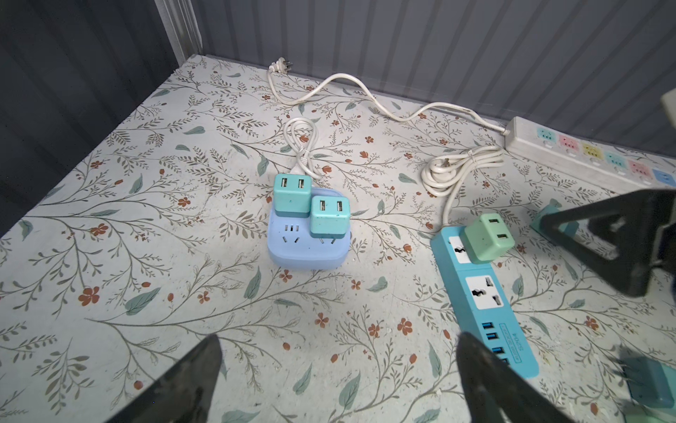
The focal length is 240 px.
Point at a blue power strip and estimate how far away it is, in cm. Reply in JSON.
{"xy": [484, 314], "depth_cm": 25.4}
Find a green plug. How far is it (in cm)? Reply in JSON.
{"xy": [487, 238], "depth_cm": 25.9}
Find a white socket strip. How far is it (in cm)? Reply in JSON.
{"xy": [592, 162], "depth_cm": 42.8}
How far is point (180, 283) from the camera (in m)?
0.26
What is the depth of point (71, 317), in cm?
23.0
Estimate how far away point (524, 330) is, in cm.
28.1
